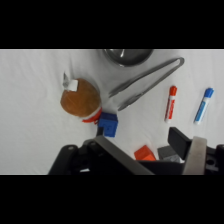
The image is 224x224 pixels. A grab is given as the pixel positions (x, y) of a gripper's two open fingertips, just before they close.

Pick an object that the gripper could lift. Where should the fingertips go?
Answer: [[197, 106], [209, 107]]

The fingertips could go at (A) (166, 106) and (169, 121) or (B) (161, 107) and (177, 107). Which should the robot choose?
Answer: B

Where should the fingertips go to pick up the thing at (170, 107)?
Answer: [[164, 104], [175, 104]]

